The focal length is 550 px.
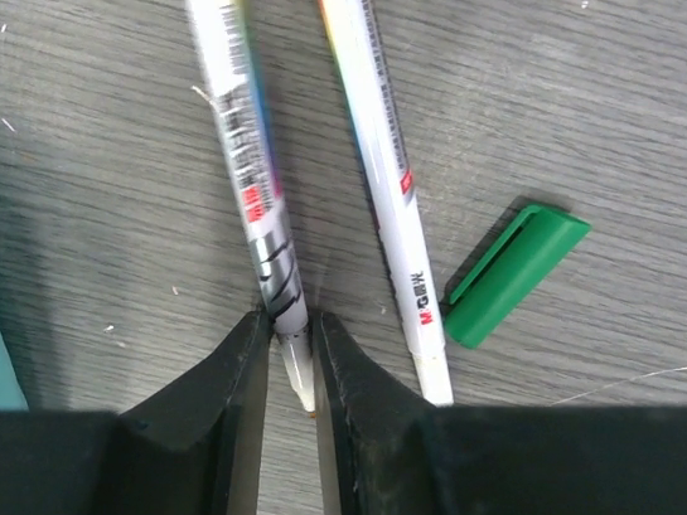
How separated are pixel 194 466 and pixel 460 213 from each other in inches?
4.12

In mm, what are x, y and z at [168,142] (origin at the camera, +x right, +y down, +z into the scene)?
(-42, -27, 127)

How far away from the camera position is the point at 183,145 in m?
0.127

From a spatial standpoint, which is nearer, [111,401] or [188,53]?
[188,53]

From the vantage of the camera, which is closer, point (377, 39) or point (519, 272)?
point (377, 39)

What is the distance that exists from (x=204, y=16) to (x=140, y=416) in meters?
0.071

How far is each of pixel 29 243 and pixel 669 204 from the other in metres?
0.162

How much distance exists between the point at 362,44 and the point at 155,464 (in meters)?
0.093

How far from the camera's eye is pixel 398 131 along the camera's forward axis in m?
0.121

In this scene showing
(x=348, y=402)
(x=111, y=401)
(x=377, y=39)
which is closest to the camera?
(x=348, y=402)

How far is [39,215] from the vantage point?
13.3cm

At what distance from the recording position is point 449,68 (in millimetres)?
123

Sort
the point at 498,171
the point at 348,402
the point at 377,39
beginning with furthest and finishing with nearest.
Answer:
the point at 498,171 → the point at 377,39 → the point at 348,402

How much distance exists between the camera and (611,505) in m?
0.031

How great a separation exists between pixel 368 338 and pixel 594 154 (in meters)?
0.073

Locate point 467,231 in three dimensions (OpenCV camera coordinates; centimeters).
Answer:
(3.1, -0.7, 14.0)

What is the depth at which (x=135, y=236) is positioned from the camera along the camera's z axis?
13.6 centimetres

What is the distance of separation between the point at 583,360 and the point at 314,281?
8.0 centimetres

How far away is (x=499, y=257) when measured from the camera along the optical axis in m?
0.138

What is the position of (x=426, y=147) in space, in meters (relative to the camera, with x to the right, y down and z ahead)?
(0.019, -0.026, 0.130)

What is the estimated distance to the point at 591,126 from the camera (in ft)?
0.427

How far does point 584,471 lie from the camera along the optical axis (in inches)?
1.28

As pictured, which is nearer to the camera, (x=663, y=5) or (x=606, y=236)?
(x=663, y=5)
